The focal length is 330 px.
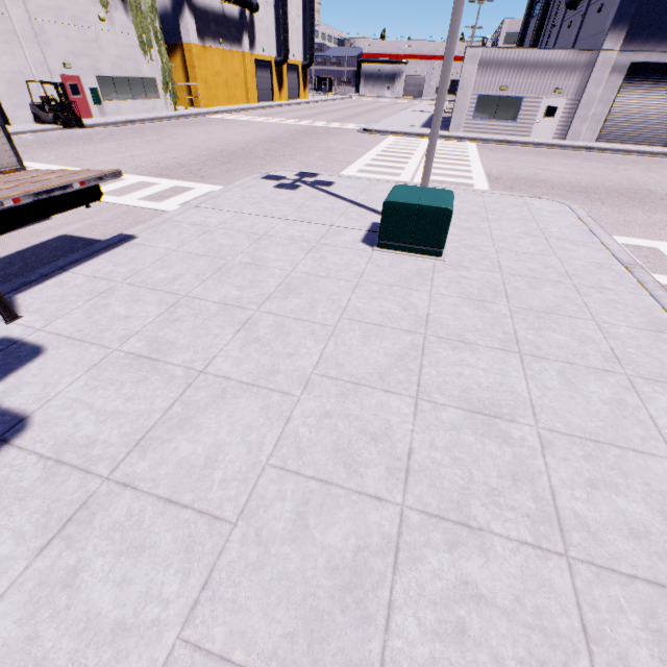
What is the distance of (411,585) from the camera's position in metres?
2.35

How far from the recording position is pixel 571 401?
3.80 metres

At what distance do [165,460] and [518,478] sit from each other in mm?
3225

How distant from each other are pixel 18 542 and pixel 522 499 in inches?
157

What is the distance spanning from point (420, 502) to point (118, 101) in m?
33.6

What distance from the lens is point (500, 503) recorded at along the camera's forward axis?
9.31 ft

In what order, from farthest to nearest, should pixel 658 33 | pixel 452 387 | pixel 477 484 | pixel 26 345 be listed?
pixel 658 33, pixel 26 345, pixel 452 387, pixel 477 484

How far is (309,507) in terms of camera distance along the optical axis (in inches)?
108

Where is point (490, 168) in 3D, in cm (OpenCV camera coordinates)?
(750, -790, 1595)

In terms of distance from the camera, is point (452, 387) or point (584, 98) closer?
point (452, 387)

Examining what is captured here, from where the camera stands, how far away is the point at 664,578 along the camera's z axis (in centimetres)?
244

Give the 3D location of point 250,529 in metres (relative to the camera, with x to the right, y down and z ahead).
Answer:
(-0.65, 1.53, 2.60)

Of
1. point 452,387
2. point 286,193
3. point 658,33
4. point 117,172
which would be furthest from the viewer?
point 658,33

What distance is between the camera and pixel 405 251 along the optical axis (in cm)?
688

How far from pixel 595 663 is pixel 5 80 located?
30388 millimetres

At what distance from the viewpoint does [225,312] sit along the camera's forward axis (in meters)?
5.00

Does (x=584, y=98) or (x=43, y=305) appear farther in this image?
(x=584, y=98)

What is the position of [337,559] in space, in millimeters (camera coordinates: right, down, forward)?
(27, 1666, 2463)

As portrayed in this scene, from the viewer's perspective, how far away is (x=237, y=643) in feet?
6.81

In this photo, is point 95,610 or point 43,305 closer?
point 95,610

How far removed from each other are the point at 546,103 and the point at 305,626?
31178mm

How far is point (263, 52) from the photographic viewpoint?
139ft

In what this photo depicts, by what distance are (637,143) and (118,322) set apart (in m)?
32.9
